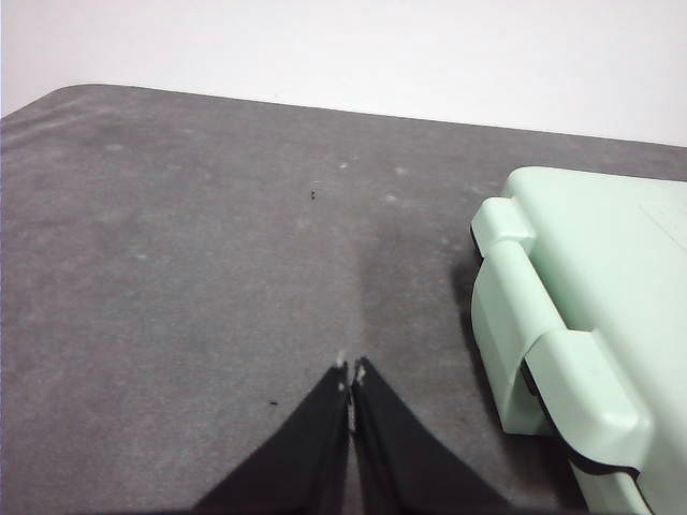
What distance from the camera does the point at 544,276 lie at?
255 millimetres

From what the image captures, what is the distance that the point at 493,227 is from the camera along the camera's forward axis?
0.940 feet

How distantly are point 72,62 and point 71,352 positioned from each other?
53.3 centimetres

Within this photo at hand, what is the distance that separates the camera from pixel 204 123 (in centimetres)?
58.1

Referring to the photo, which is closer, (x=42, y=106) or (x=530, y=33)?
(x=42, y=106)

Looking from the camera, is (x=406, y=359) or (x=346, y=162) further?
(x=346, y=162)

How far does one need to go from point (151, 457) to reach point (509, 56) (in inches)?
24.58

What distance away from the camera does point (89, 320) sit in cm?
28.8

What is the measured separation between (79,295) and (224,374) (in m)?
0.115

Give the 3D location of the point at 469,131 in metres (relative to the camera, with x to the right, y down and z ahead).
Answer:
(0.162, -0.174, 0.671)

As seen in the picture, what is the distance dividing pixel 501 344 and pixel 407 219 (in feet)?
0.682

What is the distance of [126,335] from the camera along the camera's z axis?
28.2 centimetres

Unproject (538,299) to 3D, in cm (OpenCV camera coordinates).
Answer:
(8.8, 2.0, 23.0)

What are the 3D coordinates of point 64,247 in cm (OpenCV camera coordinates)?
(-20.1, -0.8, 34.5)

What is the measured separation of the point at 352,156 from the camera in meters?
0.547

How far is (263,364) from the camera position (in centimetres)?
27.5

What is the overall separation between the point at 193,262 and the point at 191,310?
53 mm

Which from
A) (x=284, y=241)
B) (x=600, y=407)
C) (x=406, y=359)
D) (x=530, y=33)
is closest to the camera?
(x=600, y=407)

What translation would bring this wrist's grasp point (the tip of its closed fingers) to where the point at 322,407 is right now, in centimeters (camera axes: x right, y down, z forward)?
(-0.7, -0.1, -2.9)

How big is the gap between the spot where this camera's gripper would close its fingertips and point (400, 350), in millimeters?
177

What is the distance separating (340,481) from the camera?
4.16 inches

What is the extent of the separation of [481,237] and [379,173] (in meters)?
0.235

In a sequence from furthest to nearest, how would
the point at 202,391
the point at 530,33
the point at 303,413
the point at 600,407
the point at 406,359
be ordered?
the point at 530,33, the point at 406,359, the point at 202,391, the point at 600,407, the point at 303,413

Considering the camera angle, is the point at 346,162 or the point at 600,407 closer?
the point at 600,407

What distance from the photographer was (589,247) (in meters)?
0.250

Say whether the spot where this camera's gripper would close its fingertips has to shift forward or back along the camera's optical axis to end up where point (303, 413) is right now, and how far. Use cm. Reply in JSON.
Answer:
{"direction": "back", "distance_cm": 3.1}

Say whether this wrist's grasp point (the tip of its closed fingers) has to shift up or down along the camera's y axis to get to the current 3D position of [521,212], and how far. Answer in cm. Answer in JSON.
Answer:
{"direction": "up", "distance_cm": 5.7}
